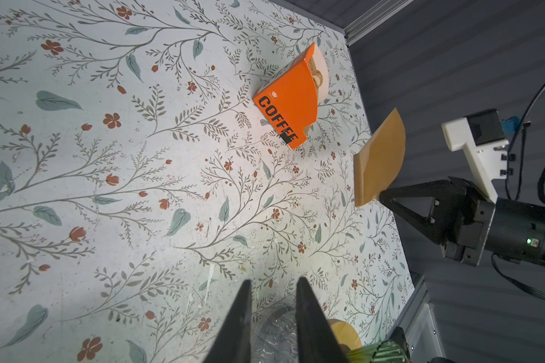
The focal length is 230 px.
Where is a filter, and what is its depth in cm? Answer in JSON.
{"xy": [381, 160], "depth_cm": 30.2}
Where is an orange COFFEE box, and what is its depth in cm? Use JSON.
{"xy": [288, 108], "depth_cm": 35.5}
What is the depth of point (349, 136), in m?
0.562
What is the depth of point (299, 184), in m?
0.410
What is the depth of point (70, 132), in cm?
21.8
